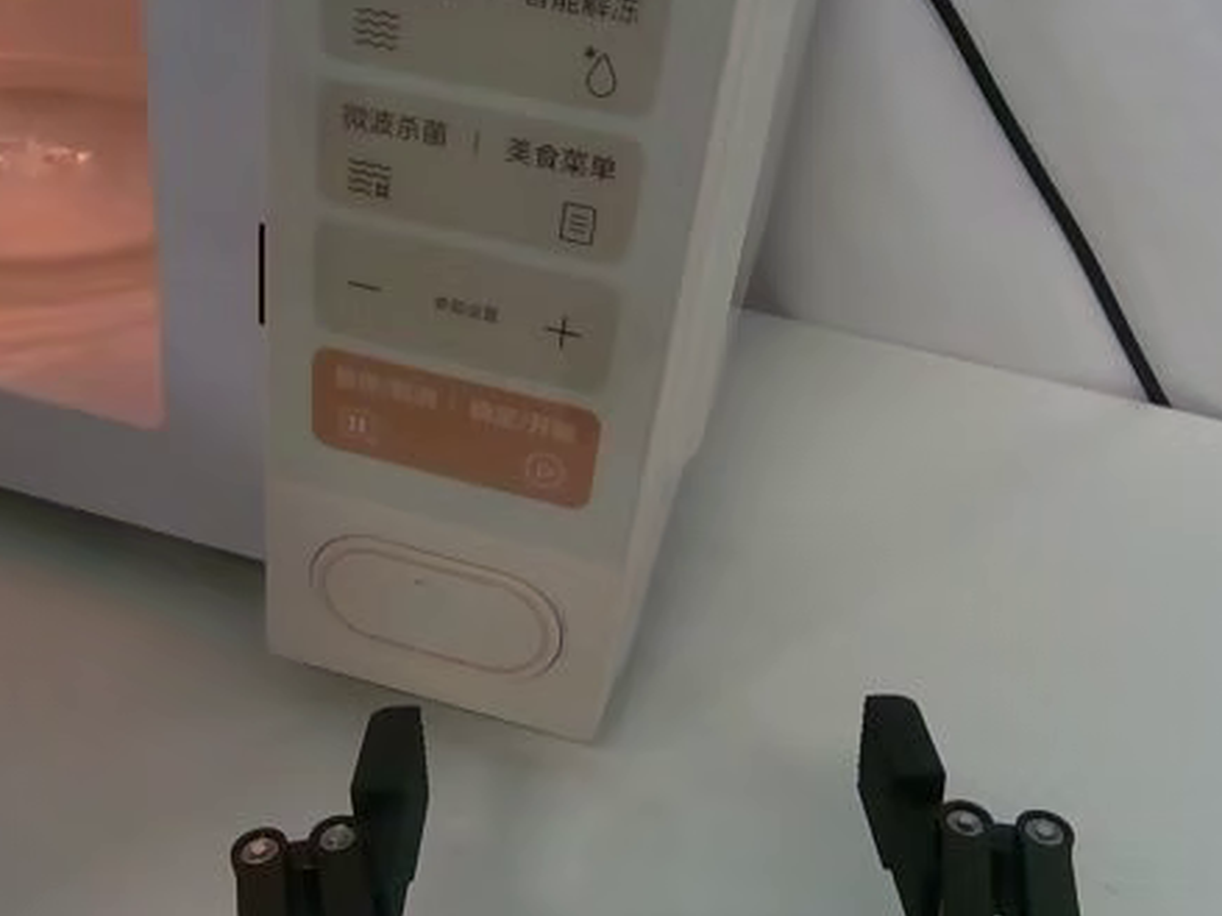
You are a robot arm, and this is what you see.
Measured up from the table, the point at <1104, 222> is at 8cm.
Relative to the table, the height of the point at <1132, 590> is 0cm.
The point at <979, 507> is 0cm above the table.
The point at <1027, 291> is 4cm above the table.
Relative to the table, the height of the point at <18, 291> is 5cm.
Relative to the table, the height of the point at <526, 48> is 17cm.
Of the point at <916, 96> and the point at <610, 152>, the point at <916, 96> is lower.
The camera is 20cm above the table.
